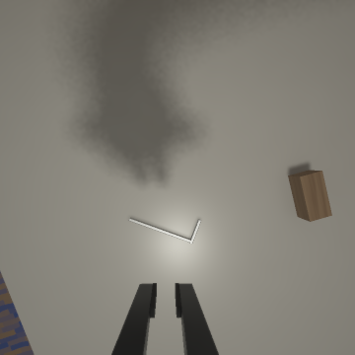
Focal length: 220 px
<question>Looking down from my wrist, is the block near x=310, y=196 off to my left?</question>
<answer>No.</answer>
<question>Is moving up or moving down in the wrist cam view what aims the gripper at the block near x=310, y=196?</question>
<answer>Up.</answer>
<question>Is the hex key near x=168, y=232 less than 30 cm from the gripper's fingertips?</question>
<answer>Yes.</answer>
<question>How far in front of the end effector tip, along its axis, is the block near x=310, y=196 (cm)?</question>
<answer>10.0 cm.</answer>
